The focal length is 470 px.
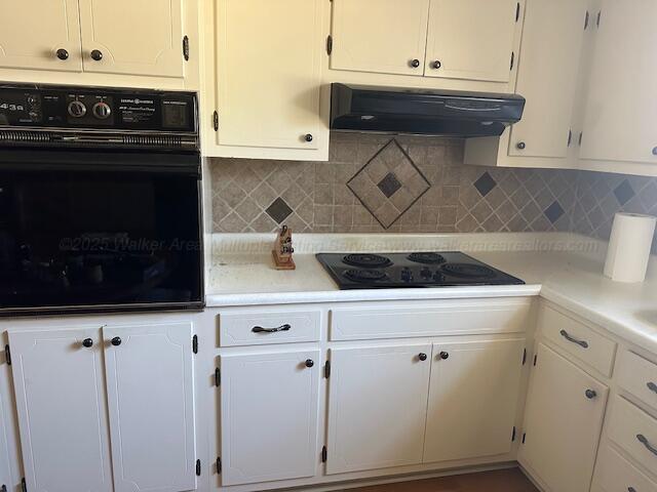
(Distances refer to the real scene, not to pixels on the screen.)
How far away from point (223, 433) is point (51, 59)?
141 cm

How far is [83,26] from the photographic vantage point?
1.49m

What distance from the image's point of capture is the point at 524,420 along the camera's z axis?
205 cm

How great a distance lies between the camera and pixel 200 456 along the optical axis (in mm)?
1777

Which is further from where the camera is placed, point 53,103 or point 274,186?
point 274,186

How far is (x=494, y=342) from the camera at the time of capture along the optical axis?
1946 mm

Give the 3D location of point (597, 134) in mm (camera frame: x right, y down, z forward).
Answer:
(1173, -485, 2047)

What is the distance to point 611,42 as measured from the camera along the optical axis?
1979 millimetres

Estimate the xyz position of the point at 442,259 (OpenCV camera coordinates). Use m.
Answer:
(0.55, 0.07, 2.24)

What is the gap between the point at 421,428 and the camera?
1958mm

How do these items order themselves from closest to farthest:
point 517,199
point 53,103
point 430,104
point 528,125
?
point 53,103, point 430,104, point 528,125, point 517,199

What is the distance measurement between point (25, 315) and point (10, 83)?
0.73 metres

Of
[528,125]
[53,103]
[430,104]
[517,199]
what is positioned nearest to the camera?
[53,103]

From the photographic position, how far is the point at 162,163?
150 cm

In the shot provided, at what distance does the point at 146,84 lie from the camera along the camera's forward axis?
156 cm

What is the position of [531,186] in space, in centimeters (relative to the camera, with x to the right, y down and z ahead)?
(107, -32, 247)

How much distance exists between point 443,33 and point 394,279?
102 cm

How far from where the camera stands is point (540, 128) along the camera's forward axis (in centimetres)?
211

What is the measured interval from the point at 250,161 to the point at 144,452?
4.15 ft

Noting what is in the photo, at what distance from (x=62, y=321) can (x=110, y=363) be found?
0.69ft

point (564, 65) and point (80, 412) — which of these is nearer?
point (80, 412)

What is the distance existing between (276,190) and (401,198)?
2.05 ft

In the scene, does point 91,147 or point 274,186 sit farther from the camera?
point 274,186
